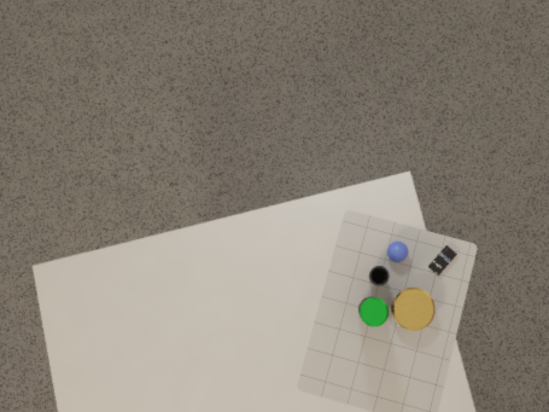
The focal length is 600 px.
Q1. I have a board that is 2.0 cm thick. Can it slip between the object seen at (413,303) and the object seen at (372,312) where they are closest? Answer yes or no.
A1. no

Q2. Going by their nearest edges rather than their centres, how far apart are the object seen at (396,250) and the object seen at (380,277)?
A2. roughly 2.4 cm

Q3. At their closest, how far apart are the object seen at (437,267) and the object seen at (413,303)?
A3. roughly 4.3 cm

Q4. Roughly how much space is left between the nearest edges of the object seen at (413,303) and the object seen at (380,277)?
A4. roughly 3.3 cm

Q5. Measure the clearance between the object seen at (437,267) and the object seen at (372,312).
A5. roughly 11.8 cm

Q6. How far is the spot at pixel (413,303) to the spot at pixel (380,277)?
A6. roughly 8.7 cm

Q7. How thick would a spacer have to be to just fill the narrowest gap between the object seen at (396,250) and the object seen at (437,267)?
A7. roughly 4.8 cm

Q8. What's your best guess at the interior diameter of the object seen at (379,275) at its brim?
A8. roughly 3.2 cm

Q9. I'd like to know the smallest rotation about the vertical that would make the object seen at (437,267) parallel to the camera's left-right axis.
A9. roughly 47°

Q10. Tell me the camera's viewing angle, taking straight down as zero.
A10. roughly 10°

